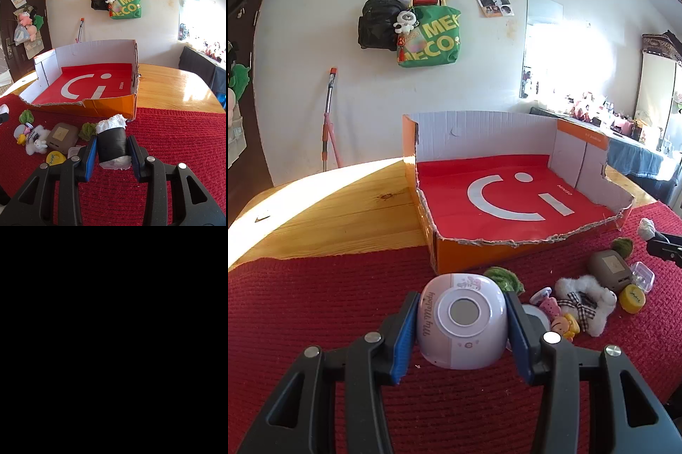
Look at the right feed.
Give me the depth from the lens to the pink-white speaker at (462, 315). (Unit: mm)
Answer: approx. 91 millimetres
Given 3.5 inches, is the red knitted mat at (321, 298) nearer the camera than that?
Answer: no
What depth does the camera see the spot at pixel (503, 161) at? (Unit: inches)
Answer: approx. 17.1 inches
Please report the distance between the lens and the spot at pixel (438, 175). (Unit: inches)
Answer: approx. 15.9 inches
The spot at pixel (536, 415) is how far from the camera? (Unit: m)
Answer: approx. 0.097 metres
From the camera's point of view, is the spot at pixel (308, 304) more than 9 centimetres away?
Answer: yes
